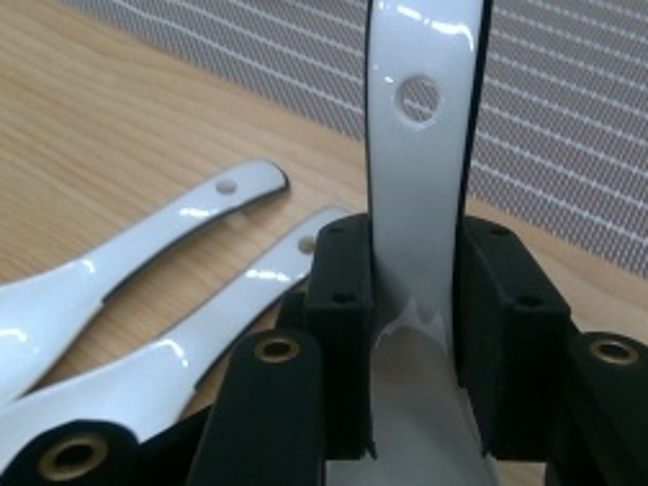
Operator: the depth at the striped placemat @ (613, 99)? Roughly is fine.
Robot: 20 centimeters
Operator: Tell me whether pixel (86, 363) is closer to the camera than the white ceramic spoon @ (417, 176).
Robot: no
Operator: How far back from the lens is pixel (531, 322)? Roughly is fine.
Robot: 7 centimeters
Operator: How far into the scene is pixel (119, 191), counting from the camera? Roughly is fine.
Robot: 20 centimeters
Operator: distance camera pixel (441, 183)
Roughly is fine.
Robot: 9 centimeters
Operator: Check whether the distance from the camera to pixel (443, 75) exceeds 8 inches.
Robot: no
